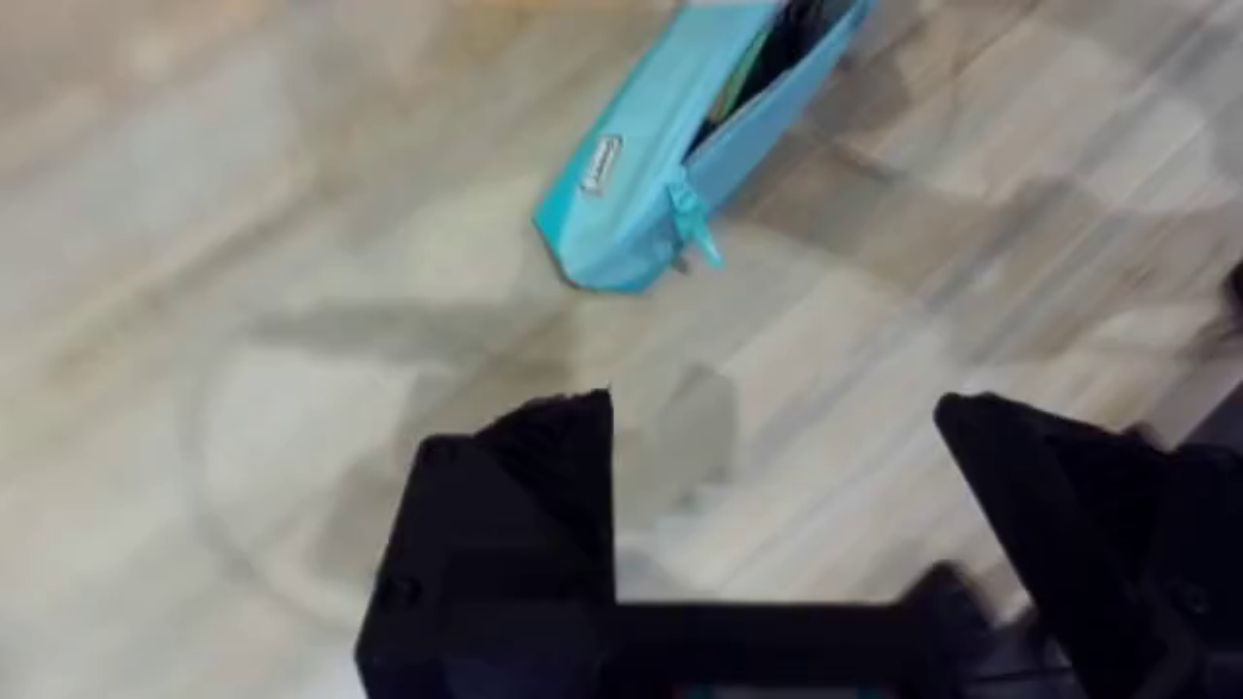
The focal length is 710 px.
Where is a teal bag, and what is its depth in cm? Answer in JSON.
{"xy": [663, 164], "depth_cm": 32.8}
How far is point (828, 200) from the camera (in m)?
0.451
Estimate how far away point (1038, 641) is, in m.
0.480
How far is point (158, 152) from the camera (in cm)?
36.8
